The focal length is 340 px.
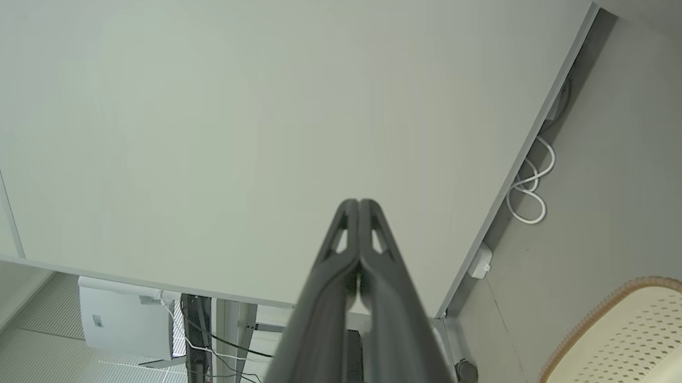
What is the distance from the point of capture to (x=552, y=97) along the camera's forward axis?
26.65 inches

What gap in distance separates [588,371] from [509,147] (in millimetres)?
466

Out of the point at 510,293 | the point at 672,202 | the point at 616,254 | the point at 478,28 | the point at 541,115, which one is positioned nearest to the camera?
the point at 672,202

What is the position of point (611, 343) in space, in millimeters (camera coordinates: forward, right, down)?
(406, 352, 199)

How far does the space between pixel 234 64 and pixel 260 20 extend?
3.86 inches

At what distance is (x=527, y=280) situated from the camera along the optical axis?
75.3cm

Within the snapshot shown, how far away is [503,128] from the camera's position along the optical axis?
2.349ft

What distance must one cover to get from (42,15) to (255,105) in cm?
41.1

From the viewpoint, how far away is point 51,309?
275.7 centimetres

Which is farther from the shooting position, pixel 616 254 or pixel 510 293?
pixel 510 293

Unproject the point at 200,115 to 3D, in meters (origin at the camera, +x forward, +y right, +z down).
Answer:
(0.715, -0.291, -0.158)

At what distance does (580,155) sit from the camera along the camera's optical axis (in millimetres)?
656

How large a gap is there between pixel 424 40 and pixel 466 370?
2.730 ft

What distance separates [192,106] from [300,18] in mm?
283

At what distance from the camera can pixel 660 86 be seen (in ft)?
1.65

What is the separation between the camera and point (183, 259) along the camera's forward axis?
0.92m

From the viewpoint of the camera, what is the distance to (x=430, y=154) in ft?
2.46

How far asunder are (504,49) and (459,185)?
30.7 centimetres

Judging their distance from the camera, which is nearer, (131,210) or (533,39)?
(533,39)

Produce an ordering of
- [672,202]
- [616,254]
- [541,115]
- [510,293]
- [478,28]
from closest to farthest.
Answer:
1. [672,202]
2. [616,254]
3. [478,28]
4. [541,115]
5. [510,293]

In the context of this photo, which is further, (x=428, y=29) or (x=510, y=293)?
(x=510, y=293)

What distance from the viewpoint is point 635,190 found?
0.52m

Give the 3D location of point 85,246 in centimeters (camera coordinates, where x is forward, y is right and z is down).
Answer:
(90.0, -66.6, 14.4)
